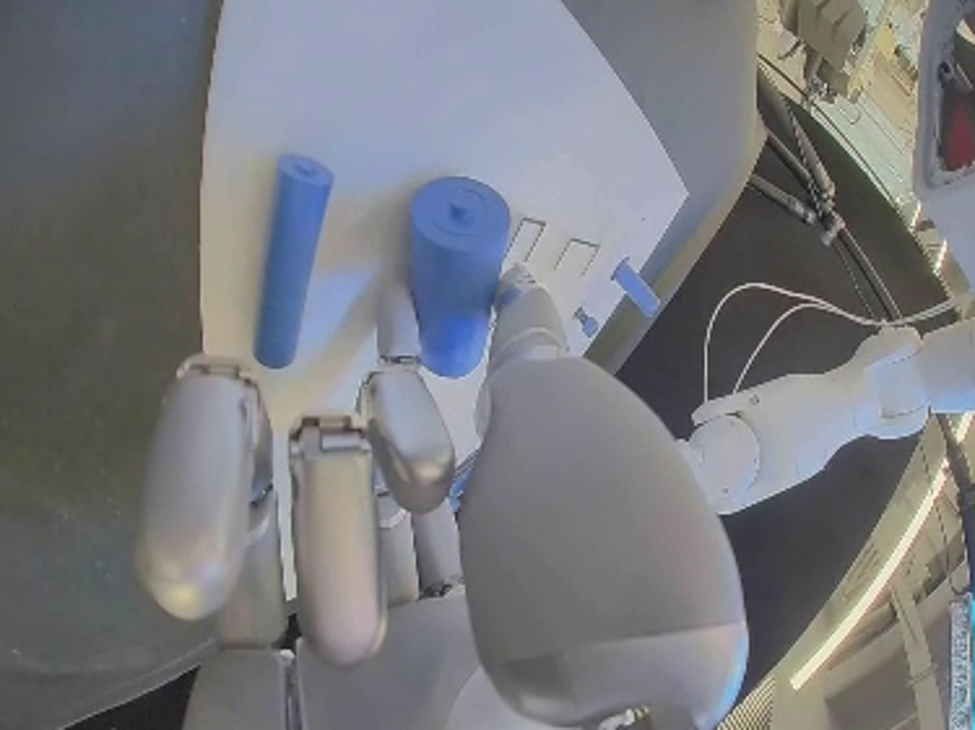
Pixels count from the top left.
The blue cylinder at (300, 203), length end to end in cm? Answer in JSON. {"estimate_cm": 4.9}
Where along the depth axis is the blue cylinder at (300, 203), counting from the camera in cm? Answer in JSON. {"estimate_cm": 7.3}
